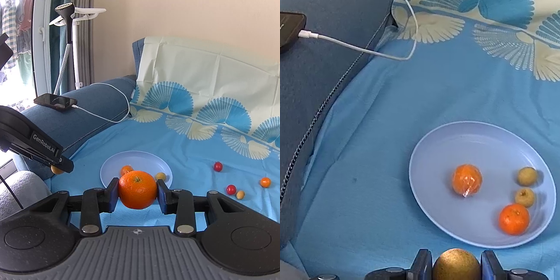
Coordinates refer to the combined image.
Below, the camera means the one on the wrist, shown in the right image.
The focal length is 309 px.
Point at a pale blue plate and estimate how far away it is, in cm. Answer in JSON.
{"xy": [434, 150], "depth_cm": 40.8}
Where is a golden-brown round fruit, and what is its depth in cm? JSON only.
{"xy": [455, 279], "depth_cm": 13.0}
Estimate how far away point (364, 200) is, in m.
0.36
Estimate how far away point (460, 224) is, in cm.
36.1
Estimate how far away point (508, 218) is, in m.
0.36
